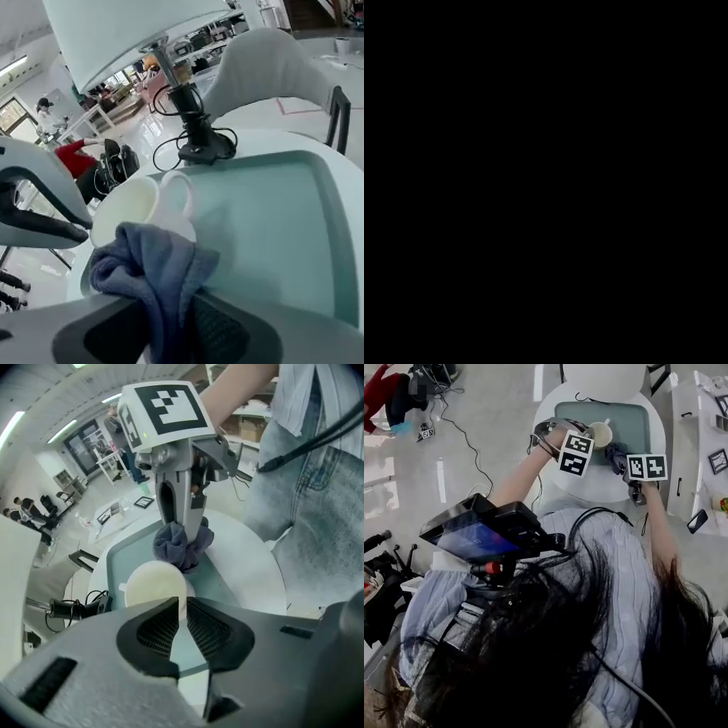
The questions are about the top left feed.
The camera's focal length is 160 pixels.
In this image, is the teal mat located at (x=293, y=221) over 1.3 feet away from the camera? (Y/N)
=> N
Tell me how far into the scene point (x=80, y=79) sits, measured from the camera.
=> The camera is 0.5 feet from point (x=80, y=79).
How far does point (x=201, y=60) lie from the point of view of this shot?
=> The camera is 9.4 feet from point (x=201, y=60).
